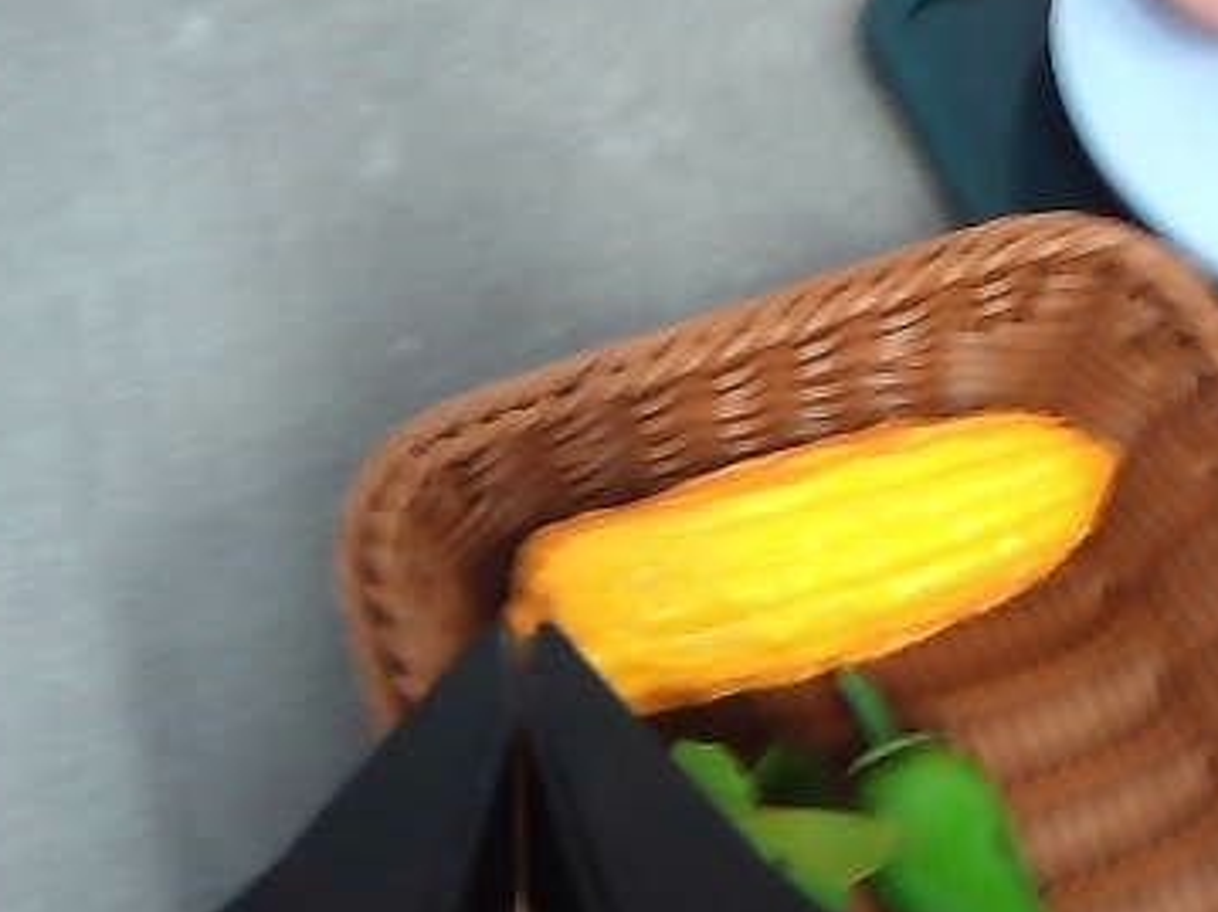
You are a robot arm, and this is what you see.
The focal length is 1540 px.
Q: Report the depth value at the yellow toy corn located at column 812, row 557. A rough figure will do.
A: 32cm
